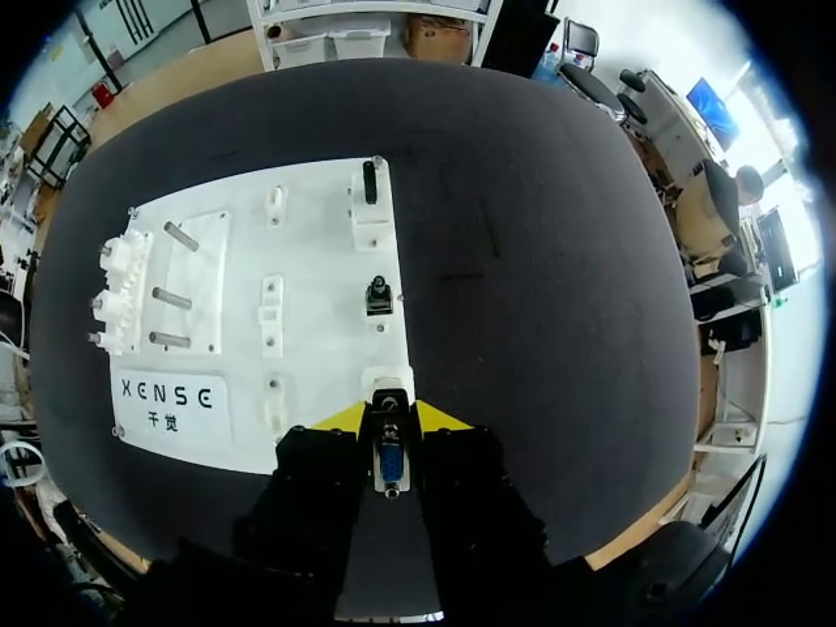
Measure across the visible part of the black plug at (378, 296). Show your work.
Physical span ~ 2.4 cm
Edge pixels: (377, 276), (379, 314)
Span in the image = sqrt((379 - 377)**2 + (314 - 276)**2) = 38 px
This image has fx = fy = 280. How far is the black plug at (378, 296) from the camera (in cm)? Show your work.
Distance = focal length * physical span / span in the image = 280 * 2.4 / 38 = 17.7 cm
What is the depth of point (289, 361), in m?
0.18
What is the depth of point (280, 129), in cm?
22.9
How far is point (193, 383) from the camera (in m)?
0.16
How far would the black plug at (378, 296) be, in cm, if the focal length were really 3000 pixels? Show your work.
Distance = focal length * physical span / span in the image = 3000 * 2.4 / 38 = 189.5 cm
